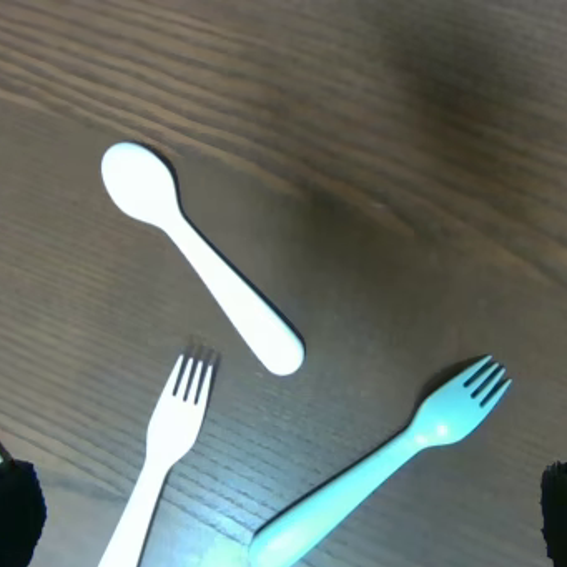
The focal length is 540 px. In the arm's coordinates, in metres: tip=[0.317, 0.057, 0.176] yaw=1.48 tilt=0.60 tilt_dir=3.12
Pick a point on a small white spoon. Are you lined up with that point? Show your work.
Small white spoon: at (208, 275)
Going straight down, the gripper lands at: (299, 415)
Error right in the picture: about -0.049 m
Error up in the picture: about 0.073 m
Picture right, in the arm's axes = (cos(yaw), sin(yaw)) = (cos(1.48), sin(1.48)) = (0.091, 0.996)
Picture up, in the arm's axes = (-sin(yaw), cos(yaw)) = (-0.996, 0.091)
Move = error right * picture right + error up * picture up = -0.049 * (0.091, 0.996) + 0.073 * (-0.996, 0.091) = (-0.077, -0.042) m
Target = tip + move = (0.317, 0.057) + (-0.077, -0.042) = (0.240, 0.015) m
Distance to move = sqrt((-0.077)^2 + (-0.042)^2) = 0.088 m
Lined up (within 0.02 m)? 0.088 >= 0.02, so no
